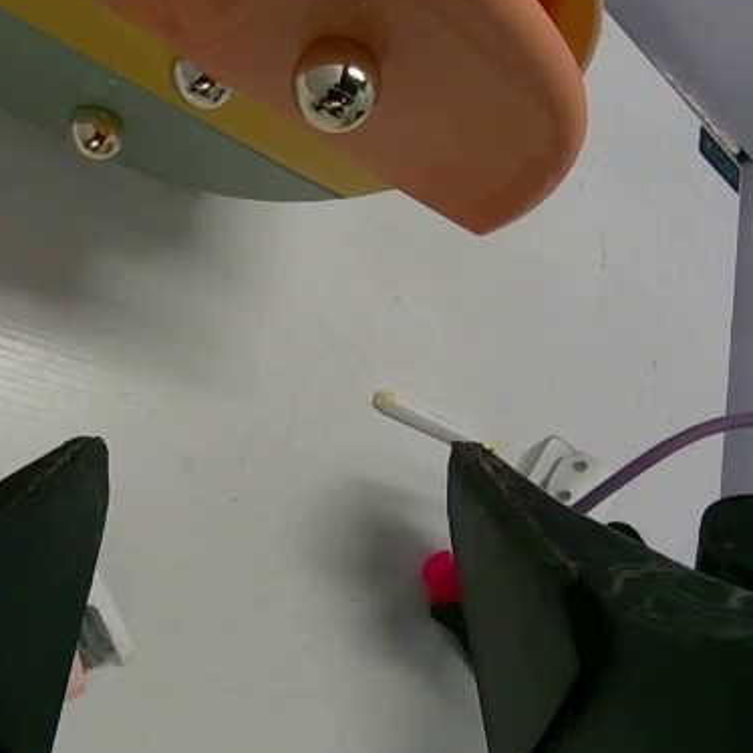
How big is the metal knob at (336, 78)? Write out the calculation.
Actual size ~ 2.2 cm
Endpoints: (336, 39), (336, 131)
Size in pixels = 131 - 39 = 92 px
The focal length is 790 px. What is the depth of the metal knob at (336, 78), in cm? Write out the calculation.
Depth = focal length * actual size / size in pixels = 790 * 2.2 / 92 = 18.9 cm
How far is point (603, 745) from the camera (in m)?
0.073
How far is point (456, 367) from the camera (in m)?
0.554
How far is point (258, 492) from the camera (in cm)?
43.9
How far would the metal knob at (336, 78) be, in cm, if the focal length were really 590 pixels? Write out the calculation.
Depth = focal length * actual size / size in pixels = 590 * 2.2 / 92 = 14.1 cm
